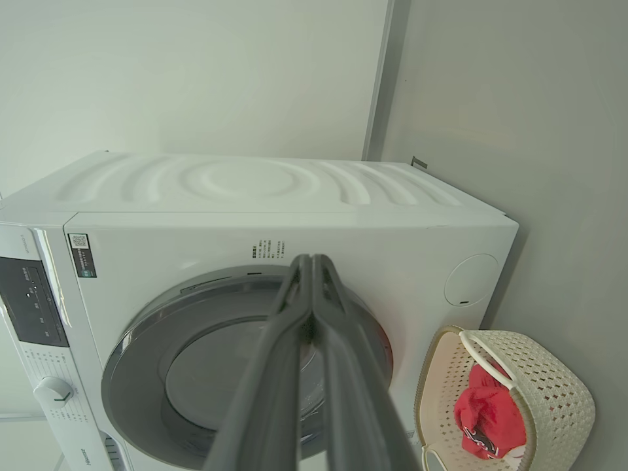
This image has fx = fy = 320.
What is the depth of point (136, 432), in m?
0.495
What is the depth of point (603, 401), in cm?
40.6
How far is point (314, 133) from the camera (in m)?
0.970
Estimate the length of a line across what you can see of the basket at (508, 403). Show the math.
True span ~ 25.8 cm
Opposite edges: (417, 395), (595, 412)
Span in pixels = sqrt((595 - 417)**2 + (412 - 395)**2) = 179 px
